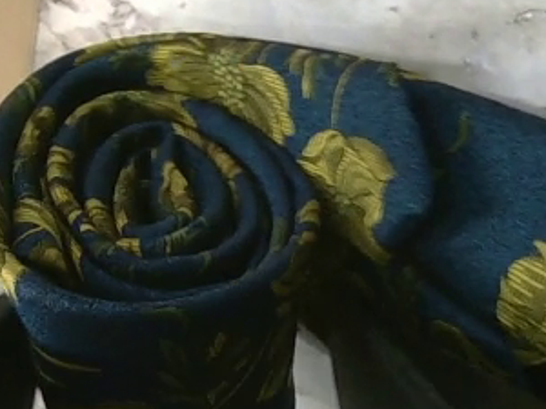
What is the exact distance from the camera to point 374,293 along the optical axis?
0.129 m

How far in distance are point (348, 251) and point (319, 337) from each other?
3.6 centimetres

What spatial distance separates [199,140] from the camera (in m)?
0.140

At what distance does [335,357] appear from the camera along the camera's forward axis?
14.4cm

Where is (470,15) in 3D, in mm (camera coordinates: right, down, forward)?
(33, -32, 122)

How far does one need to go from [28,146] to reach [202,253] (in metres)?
0.039

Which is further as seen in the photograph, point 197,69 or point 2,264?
point 197,69

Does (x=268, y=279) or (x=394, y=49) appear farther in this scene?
(x=394, y=49)

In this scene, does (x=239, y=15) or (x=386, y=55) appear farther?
(x=239, y=15)

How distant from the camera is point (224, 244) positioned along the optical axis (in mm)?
123

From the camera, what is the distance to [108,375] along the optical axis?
0.108 metres

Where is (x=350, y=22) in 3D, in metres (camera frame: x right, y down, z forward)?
(0.015, -0.036, 0.142)

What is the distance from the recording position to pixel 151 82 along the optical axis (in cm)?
14.7

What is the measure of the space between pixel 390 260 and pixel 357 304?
0.039 ft

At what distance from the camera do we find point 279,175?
13.0 centimetres

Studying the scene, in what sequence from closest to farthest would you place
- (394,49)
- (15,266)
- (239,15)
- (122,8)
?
(15,266), (394,49), (239,15), (122,8)

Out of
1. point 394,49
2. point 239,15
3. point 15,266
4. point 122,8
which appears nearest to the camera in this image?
point 15,266

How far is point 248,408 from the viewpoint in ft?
0.409

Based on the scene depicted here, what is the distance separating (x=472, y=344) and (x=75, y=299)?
0.062 m

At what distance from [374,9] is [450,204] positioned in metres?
0.043

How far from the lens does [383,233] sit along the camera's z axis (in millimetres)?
119

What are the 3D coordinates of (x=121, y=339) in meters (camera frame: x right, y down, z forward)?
(-0.022, 0.020, 0.104)
